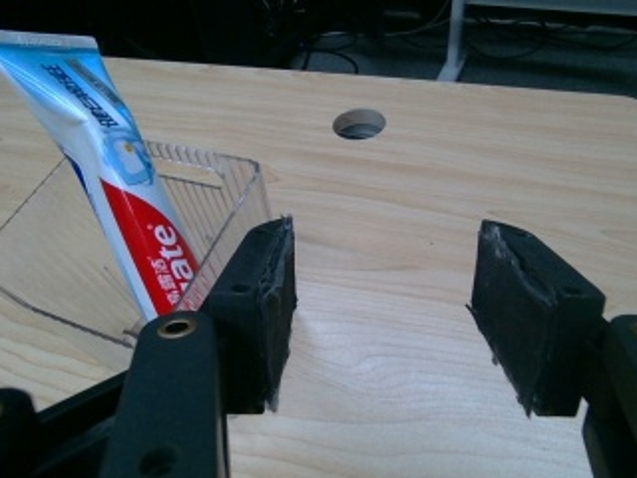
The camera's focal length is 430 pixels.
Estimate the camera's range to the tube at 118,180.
approx. 20.4 centimetres
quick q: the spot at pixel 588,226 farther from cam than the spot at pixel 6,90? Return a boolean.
false
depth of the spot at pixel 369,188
approx. 34.5 centimetres
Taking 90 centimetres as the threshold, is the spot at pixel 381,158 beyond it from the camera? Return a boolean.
false
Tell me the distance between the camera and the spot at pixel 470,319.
approx. 25.6 centimetres
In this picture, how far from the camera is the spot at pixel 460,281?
approx. 27.5 centimetres
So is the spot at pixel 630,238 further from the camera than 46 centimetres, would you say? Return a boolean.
false
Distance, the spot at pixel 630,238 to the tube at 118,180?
approx. 31.0 centimetres
